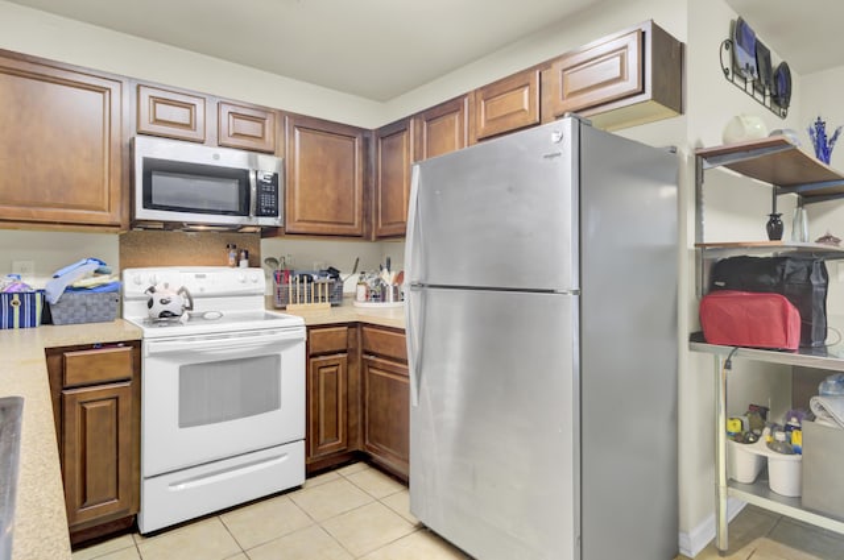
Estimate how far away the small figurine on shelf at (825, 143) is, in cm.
247.5
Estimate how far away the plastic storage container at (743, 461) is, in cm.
211.1
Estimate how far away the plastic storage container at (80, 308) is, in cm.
237.9
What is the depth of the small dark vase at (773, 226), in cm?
227.1
